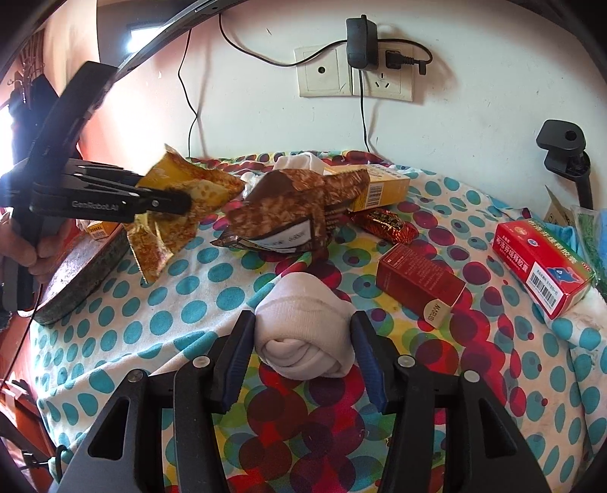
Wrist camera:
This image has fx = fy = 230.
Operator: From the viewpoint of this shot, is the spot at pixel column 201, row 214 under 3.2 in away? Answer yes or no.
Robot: No
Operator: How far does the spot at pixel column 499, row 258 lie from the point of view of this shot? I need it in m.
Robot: 0.174 m
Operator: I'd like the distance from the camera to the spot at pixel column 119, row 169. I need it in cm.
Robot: 16.4 cm
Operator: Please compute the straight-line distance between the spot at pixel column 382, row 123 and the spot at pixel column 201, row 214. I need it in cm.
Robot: 26.9 cm
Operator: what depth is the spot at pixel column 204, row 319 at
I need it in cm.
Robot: 16.9 cm
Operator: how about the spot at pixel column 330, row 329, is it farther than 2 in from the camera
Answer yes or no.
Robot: Yes
